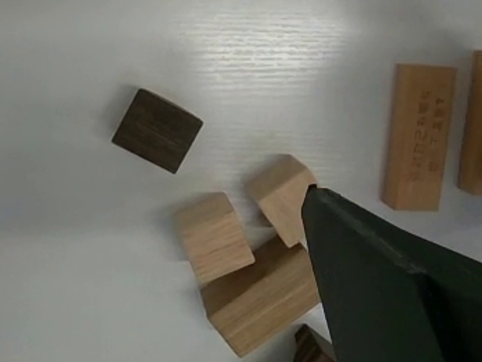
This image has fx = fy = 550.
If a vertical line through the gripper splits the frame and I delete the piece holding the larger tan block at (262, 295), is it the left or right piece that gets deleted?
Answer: right
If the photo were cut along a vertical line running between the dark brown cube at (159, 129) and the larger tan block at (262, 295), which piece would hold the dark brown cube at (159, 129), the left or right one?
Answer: left
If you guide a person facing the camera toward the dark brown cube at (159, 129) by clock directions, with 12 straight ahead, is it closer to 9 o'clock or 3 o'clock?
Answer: 3 o'clock
